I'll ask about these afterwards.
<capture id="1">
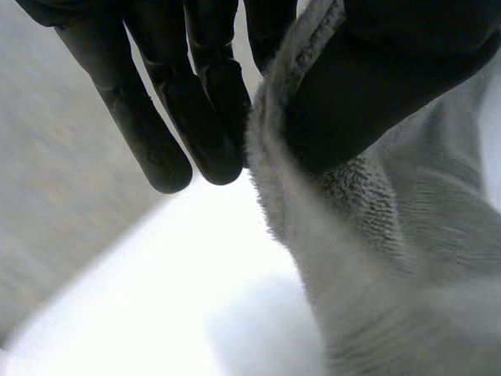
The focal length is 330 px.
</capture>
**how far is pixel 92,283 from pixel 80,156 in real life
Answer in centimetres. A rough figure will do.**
about 24 centimetres

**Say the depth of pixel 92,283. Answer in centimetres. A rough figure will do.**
about 60 centimetres

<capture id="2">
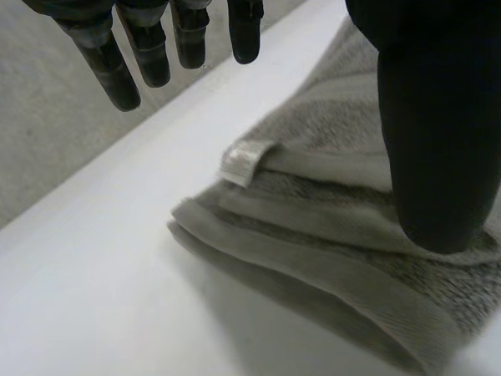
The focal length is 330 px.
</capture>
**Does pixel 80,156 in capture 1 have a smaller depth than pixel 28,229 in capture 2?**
no

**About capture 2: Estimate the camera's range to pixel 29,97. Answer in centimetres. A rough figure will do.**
about 55 centimetres

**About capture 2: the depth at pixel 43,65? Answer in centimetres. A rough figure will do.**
about 55 centimetres

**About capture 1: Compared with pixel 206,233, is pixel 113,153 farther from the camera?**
yes

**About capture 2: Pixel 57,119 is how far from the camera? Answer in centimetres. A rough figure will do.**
about 58 centimetres

